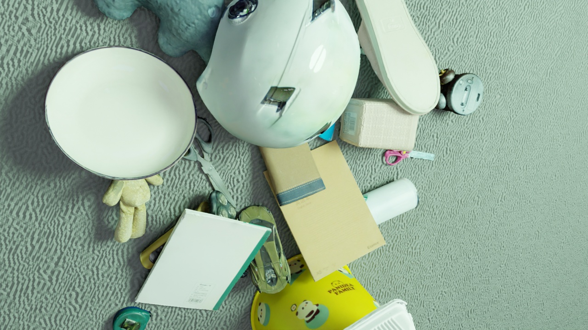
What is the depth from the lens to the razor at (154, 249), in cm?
67.9
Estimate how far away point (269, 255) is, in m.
0.715
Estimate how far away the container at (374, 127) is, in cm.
75.8
